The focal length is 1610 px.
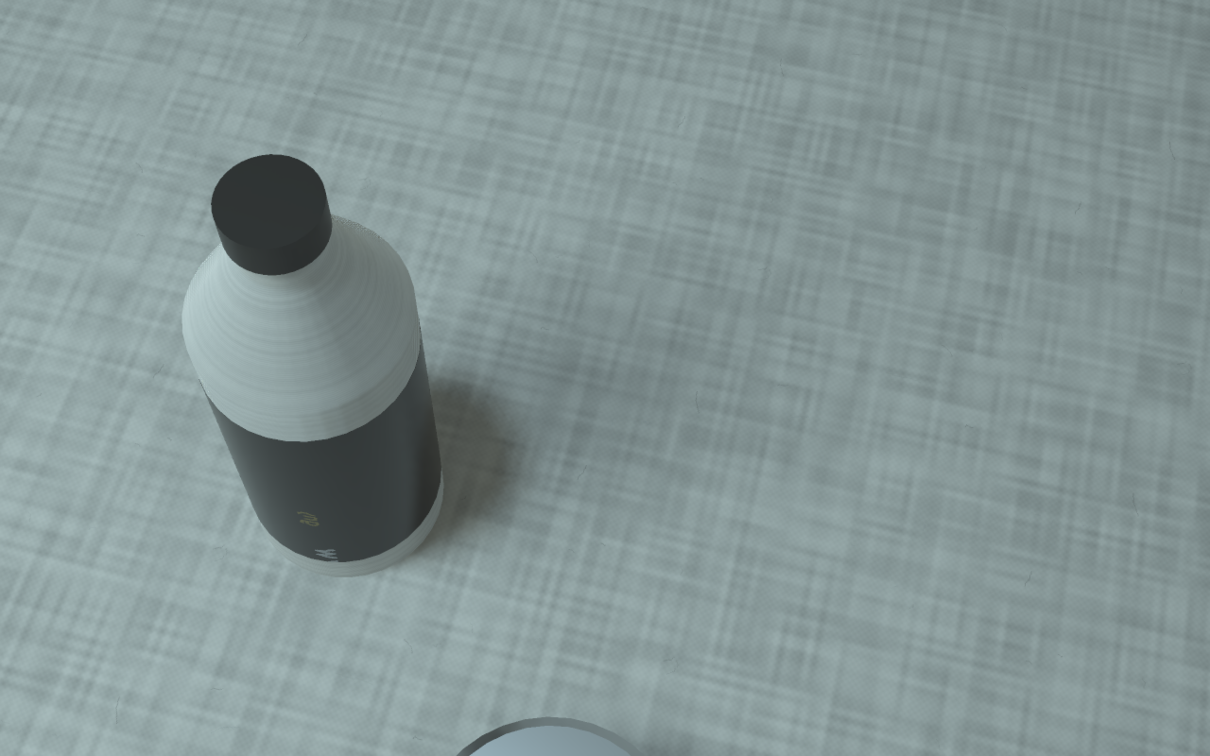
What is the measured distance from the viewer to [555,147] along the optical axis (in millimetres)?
661

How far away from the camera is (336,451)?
1.583 feet

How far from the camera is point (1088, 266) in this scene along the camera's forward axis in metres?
0.64

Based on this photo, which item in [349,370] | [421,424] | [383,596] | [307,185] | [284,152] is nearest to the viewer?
[307,185]

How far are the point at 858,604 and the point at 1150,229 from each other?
20.7 centimetres

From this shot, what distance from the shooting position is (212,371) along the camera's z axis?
0.46 meters

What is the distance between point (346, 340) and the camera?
0.45 m

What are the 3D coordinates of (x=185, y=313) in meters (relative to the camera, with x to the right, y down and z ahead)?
(-0.122, -0.019, 0.468)

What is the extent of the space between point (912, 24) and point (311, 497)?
350 millimetres

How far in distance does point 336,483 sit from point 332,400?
5.2 centimetres

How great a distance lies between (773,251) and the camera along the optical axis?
2.101ft

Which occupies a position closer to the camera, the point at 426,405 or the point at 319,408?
the point at 319,408

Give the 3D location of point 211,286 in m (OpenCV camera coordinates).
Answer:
(-0.110, -0.026, 0.451)

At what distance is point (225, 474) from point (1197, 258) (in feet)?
1.27

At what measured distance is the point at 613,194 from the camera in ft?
2.14

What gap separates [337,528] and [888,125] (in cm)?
29.3

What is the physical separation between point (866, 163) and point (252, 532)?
0.29 m

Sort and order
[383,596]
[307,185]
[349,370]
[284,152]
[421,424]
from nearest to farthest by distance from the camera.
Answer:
[307,185]
[349,370]
[421,424]
[383,596]
[284,152]

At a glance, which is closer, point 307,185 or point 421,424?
point 307,185

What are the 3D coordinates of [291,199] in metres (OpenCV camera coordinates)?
(-0.082, -0.047, 0.423)

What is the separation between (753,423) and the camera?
0.60m

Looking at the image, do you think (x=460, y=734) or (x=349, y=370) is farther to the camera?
(x=460, y=734)

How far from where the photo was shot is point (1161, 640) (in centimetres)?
56.8
